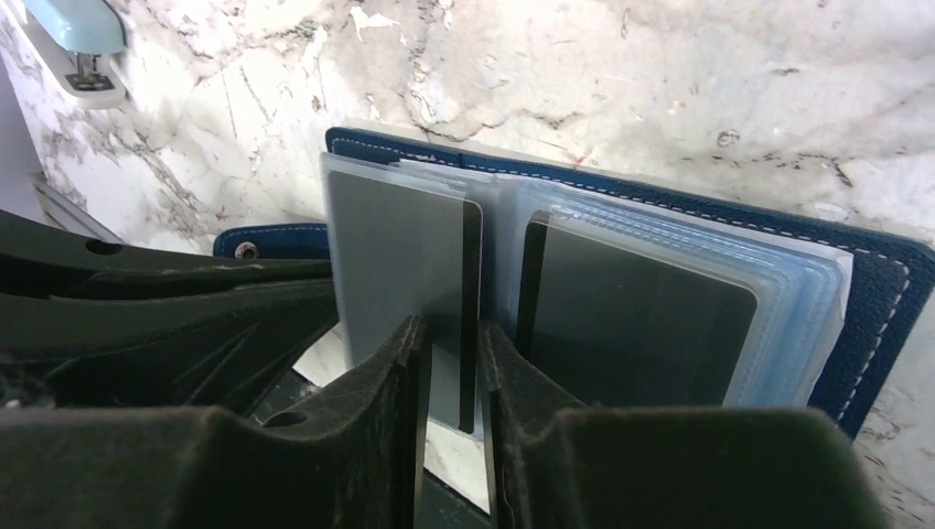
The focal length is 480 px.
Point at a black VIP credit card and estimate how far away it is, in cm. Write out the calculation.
Position in the image: (634, 325)
Edge pixels: (520, 286), (732, 373)
Apparent span = sqrt((732 - 520)**2 + (373 - 286)**2) = 229 px
Real span ~ 5.3 cm
Depth = focal length * real span / apparent span = 480 * 5.3 / 229 = 11.1 cm
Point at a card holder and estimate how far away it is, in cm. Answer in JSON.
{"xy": [894, 261], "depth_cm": 8.5}
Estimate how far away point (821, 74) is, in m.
0.084
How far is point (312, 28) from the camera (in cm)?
16.1
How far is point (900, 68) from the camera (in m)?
0.078
